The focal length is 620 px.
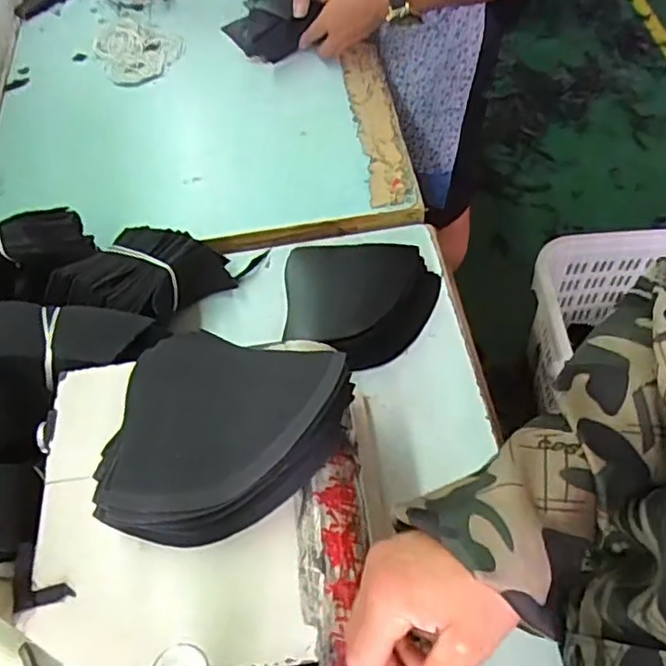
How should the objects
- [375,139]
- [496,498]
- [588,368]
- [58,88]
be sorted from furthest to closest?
[58,88] → [375,139] → [588,368] → [496,498]

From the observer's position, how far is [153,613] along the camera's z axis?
1.243 ft

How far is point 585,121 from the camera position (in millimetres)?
1883

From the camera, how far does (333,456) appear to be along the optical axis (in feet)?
1.398

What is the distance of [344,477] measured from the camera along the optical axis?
0.424 metres

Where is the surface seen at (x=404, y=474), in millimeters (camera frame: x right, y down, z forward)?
(65, 128, 561)

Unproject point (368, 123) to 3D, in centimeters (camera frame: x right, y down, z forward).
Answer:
(4.5, -26.2, 77.5)

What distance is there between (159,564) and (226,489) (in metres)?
0.071

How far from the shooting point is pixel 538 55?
200.5cm

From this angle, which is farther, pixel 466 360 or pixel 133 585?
pixel 466 360

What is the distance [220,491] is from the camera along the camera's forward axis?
37.5cm

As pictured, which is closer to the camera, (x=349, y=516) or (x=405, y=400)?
(x=349, y=516)

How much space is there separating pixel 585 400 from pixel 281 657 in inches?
8.92

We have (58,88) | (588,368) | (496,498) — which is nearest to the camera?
(496,498)

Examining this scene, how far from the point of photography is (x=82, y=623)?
37.6 centimetres

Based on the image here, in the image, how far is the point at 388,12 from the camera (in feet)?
2.412

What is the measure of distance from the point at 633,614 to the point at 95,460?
0.343 m

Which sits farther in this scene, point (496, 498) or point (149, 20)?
point (149, 20)

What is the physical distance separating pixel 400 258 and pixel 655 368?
0.326 meters

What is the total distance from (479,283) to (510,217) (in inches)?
7.90

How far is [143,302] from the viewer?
57.6 centimetres

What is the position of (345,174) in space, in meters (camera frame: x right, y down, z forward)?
(0.015, -0.190, 0.743)

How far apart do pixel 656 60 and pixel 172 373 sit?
7.513ft
